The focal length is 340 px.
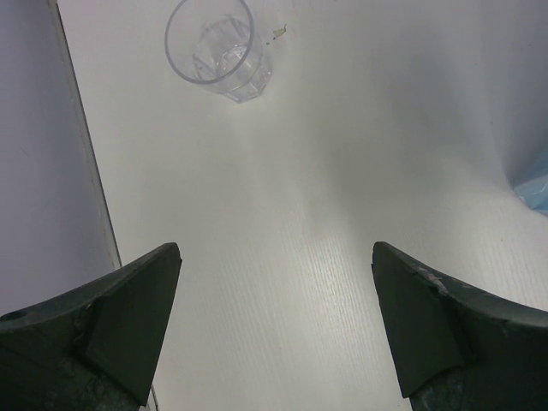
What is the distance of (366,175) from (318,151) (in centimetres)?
5.6

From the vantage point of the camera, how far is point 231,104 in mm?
376

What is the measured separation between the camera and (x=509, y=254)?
30.9cm

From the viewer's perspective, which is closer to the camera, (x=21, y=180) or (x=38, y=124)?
(x=21, y=180)

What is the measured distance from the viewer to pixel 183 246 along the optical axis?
392mm

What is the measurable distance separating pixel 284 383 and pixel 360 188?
8.90 inches

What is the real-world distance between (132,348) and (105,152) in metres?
0.378

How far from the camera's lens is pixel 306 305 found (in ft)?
1.170

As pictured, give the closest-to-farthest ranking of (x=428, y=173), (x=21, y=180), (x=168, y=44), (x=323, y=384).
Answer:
(x=168, y=44) → (x=428, y=173) → (x=323, y=384) → (x=21, y=180)

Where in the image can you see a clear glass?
(218, 47)

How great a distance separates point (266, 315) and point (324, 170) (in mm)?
170

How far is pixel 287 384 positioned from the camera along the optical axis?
363 mm

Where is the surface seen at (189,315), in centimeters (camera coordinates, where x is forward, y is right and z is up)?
(39.1, -10.5, -13.0)

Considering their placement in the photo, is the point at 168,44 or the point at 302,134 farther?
the point at 302,134

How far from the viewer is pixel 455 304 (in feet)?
0.263

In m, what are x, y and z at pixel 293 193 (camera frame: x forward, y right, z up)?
(0.360, 0.015, 0.013)

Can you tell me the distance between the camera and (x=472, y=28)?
315mm

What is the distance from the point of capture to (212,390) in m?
0.384
